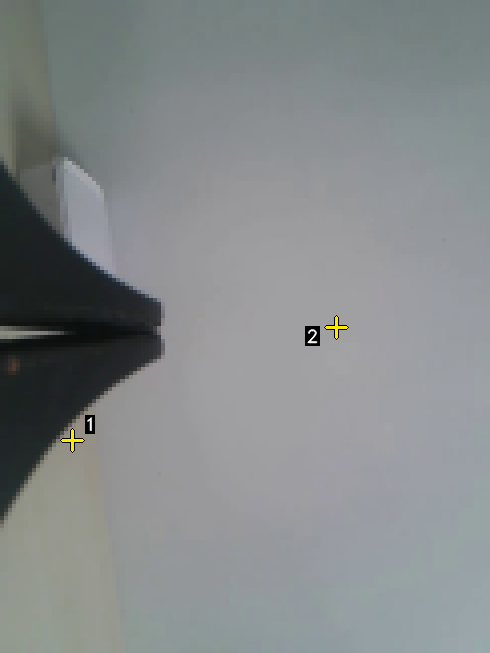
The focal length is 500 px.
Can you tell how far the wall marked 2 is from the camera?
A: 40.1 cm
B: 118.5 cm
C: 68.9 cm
C: 68.9 cm
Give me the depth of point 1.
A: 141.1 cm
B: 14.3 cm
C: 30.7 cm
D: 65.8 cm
D: 65.8 cm
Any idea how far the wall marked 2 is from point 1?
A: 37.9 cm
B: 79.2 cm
A: 37.9 cm
